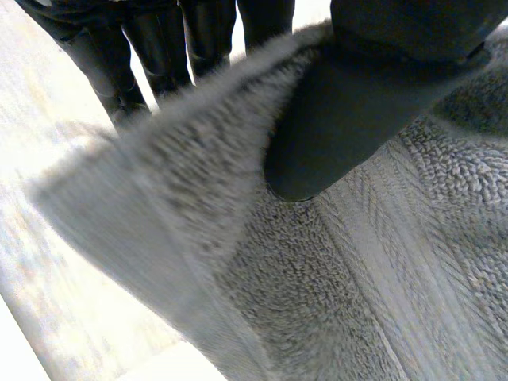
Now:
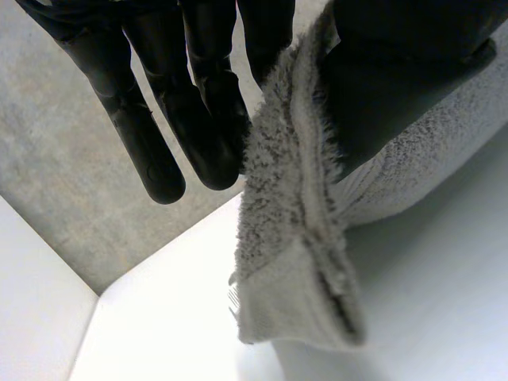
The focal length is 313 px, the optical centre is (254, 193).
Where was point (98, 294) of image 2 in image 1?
out of view
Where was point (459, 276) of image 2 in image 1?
out of view
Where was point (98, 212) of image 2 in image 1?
[94, 317]
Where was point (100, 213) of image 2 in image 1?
[96, 319]
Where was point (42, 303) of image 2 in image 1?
out of view
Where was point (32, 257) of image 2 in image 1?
[12, 369]
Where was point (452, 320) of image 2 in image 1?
out of view
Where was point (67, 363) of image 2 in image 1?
out of view
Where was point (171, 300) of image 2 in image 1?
out of view
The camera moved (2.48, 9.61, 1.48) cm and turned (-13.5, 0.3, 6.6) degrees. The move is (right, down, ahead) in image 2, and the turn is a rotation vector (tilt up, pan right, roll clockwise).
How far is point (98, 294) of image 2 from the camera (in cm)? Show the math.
In image 1: out of view, so can't triangulate
Depth by eye ≈ 69.1 cm
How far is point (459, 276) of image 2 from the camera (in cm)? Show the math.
In image 1: out of view, so can't triangulate
Depth by eye ≈ 25.6 cm
